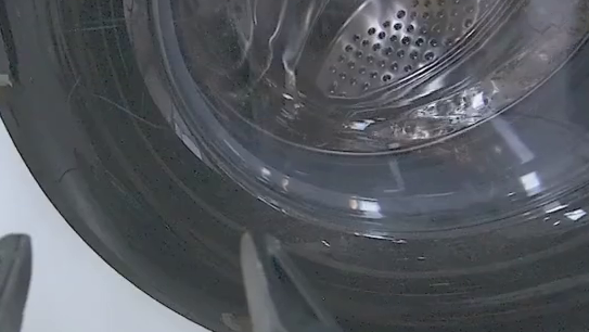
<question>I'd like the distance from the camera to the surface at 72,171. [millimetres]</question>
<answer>307 mm</answer>
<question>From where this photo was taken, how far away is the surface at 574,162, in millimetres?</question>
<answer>378 mm</answer>
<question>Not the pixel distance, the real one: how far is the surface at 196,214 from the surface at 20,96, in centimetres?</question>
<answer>13.1 cm</answer>
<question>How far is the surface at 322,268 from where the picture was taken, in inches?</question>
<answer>14.3 in</answer>
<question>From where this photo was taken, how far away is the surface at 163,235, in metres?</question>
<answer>0.336 m</answer>
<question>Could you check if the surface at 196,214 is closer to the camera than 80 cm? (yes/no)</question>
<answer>yes</answer>
